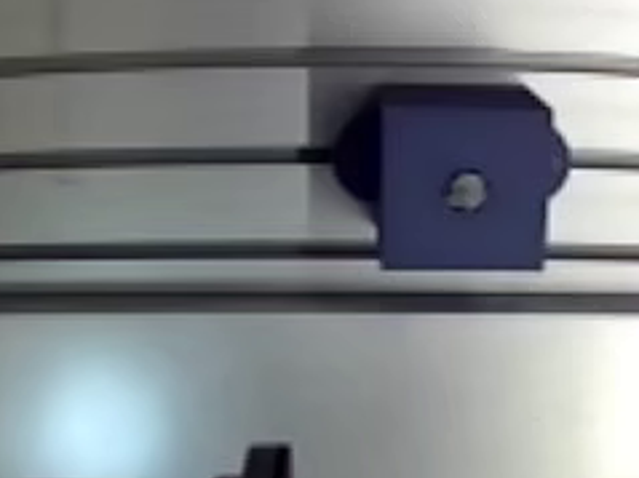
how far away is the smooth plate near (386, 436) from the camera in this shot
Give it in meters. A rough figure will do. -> Roughly 0.55m
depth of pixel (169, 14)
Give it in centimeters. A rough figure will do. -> Roughly 50cm
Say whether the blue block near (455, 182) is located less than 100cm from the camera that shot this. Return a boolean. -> True
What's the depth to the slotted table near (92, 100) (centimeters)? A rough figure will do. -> Roughly 51cm
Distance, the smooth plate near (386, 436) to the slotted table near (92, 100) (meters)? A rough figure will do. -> Roughly 0.24m
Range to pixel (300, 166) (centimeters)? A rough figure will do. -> Roughly 52cm
